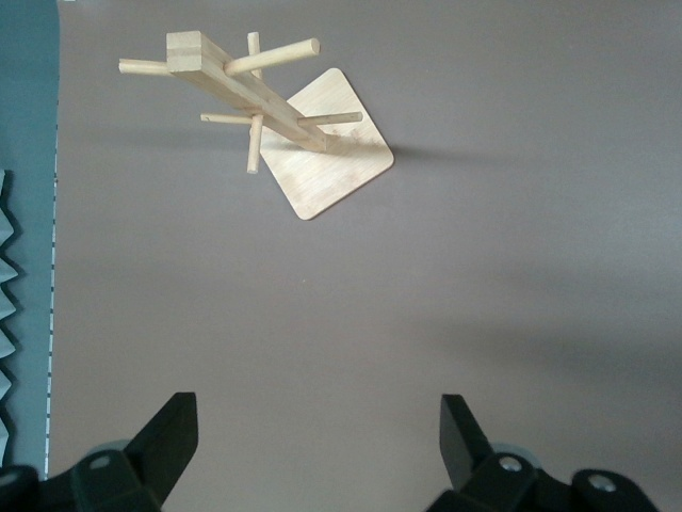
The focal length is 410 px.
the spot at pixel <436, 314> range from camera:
58.0 cm
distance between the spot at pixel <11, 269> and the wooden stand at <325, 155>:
162.4 cm
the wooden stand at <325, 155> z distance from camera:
58.3 cm
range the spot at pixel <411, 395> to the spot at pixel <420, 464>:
10.6 cm
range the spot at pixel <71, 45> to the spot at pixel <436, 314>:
71.1 cm
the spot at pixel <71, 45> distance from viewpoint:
65.8 cm
